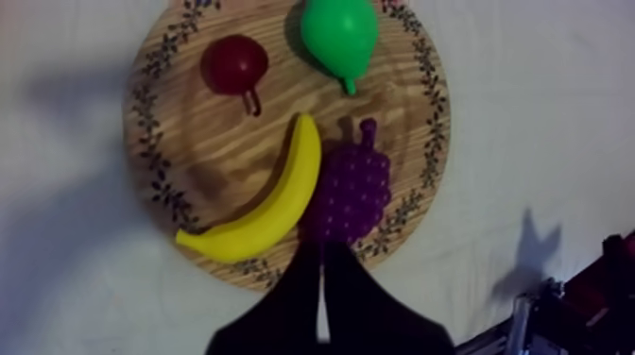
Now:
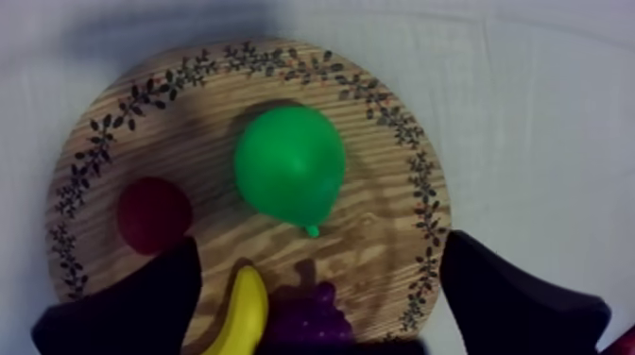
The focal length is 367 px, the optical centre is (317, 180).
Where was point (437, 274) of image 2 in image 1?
[443, 136]
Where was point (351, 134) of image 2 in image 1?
hidden
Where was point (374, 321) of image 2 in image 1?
[400, 177]
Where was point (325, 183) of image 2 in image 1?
[367, 33]
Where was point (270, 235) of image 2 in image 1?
[319, 94]
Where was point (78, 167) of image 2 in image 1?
[170, 36]
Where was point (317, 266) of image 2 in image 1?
[354, 123]
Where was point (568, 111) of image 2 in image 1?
[526, 29]
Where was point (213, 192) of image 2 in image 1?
[276, 58]
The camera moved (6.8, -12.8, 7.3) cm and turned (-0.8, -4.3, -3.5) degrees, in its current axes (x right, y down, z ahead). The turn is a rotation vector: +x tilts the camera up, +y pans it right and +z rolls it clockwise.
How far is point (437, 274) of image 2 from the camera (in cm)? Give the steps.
In image 1: (443, 136)
Lens distortion: too large to triangulate
Estimated depth ≈ 30.5 cm
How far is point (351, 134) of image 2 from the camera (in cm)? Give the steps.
In image 1: hidden, so can't triangulate
Estimated depth ≈ 26.9 cm
